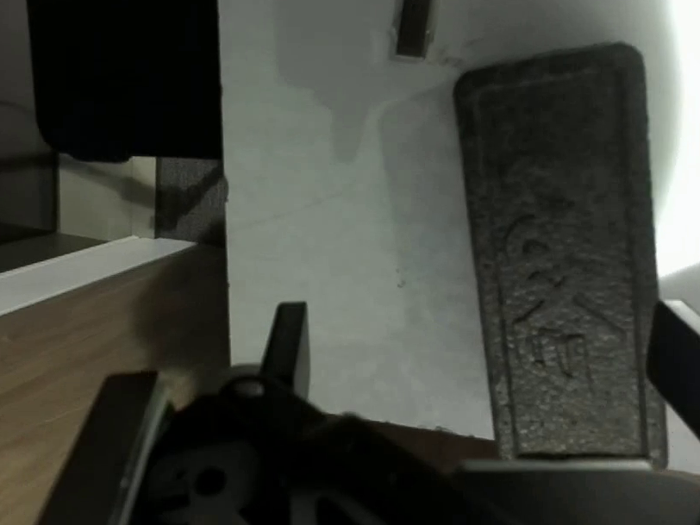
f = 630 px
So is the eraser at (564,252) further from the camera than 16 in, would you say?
no
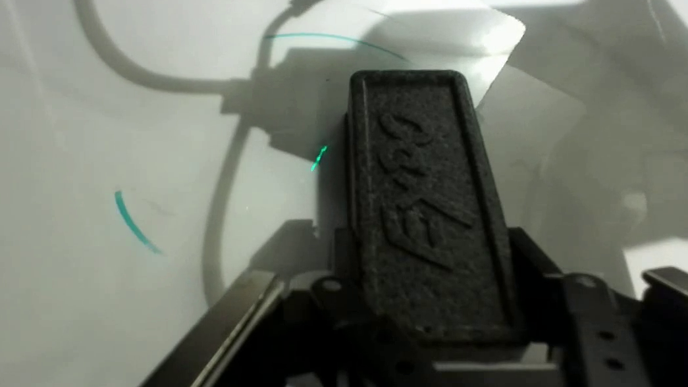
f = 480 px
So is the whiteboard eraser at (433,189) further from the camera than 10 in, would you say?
no
